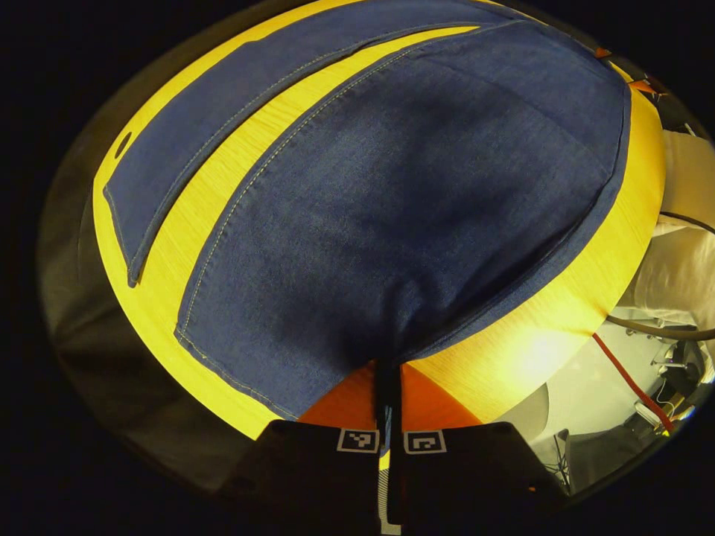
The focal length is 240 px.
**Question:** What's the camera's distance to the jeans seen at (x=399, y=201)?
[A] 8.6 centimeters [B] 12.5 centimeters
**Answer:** B

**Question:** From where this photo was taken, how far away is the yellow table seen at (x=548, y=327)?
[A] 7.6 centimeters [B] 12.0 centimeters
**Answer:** B

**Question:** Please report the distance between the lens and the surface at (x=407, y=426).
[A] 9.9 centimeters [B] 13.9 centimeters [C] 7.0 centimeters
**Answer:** C

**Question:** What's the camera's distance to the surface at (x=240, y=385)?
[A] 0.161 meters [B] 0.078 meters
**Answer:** A

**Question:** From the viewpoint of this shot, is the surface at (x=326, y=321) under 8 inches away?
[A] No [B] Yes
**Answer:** B

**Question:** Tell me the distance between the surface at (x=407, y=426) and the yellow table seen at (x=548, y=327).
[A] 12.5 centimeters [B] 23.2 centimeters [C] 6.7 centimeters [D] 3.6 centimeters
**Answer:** A

